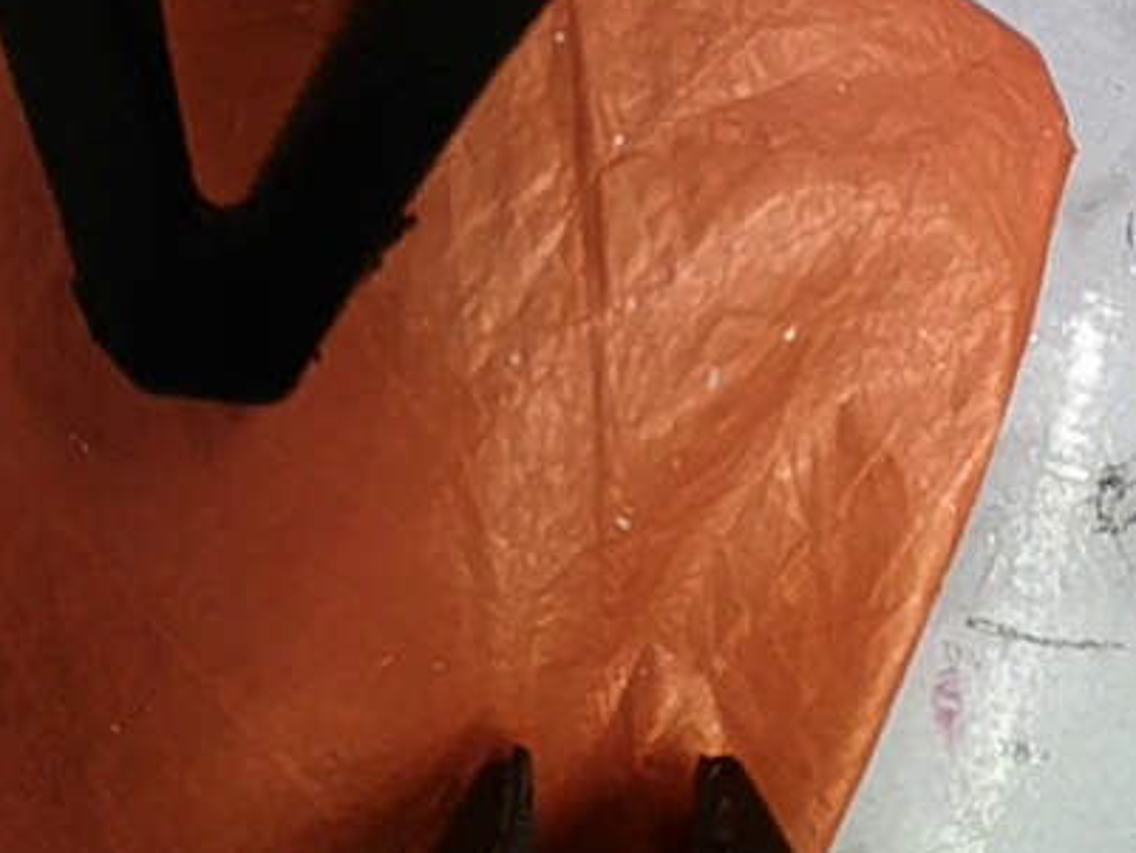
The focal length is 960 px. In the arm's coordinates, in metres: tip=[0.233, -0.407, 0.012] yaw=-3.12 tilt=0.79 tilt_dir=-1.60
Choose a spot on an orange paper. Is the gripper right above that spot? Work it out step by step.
Orange paper: pixel (72, 664)
Going straight down, the gripper lands at: (613, 797)
Error right in the image ~ -0.064 m
Error up in the image ~ 0.011 m
Image right, in the arm's axes = (cos(yaw), sin(yaw)) = (cos(-3.12), sin(-3.12)) = (-1.000, -0.022)
Image up, in the arm's axes = (-sin(yaw), cos(yaw)) = (0.022, -1.000)
Move = error right * image right + error up * image up = -0.064 * (-1.000, -0.022) + 0.011 * (0.022, -1.000) = (0.064, -0.010) m
Goal = tip + move = (0.233, -0.407) + (0.064, -0.010) = (0.297, -0.417) m
Length of the move = sqrt(0.064**2 + (-0.010)**2) = 0.065 m
Lined up (within 0.02 m)? 0.065 >= 0.02, so no
